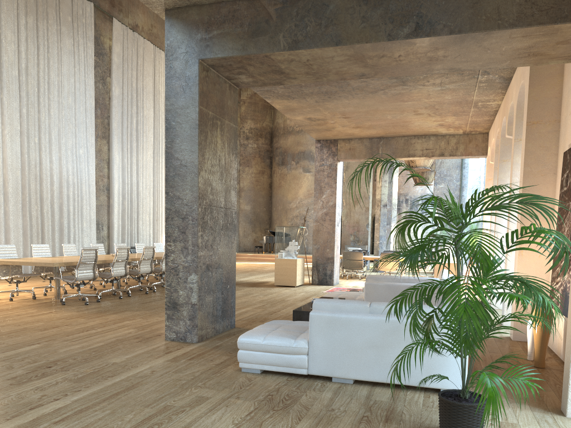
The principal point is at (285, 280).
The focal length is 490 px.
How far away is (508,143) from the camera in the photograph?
29.6 ft

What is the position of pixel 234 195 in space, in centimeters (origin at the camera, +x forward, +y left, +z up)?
(665, 69, 114)

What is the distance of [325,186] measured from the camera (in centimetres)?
1299

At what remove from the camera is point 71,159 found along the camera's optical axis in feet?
50.2

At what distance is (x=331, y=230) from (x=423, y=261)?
10.0 meters

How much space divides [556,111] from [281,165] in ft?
73.3

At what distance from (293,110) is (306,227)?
17117mm

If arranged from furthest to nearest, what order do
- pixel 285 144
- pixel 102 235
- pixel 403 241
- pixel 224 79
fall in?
pixel 285 144 → pixel 102 235 → pixel 224 79 → pixel 403 241

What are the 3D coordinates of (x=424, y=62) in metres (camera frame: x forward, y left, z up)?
(5.47, -1.55, 2.44)

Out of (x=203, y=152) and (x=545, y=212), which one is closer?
(x=545, y=212)

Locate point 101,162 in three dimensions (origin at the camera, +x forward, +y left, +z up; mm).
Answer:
(16865, 6343, 4056)

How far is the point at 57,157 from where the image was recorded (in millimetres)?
14773

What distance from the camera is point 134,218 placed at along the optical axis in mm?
18422

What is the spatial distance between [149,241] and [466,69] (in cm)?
1586

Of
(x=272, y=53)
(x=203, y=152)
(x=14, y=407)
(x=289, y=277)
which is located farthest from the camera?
(x=289, y=277)

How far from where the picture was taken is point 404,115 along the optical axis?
1016 centimetres

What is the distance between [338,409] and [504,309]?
4.75 metres

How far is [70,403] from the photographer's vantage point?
12.1 ft

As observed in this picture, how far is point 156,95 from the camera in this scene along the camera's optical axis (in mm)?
19477

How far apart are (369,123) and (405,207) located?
1506cm

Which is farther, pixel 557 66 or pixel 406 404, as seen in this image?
pixel 557 66

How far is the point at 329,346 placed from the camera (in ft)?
14.3

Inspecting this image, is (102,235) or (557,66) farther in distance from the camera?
(102,235)
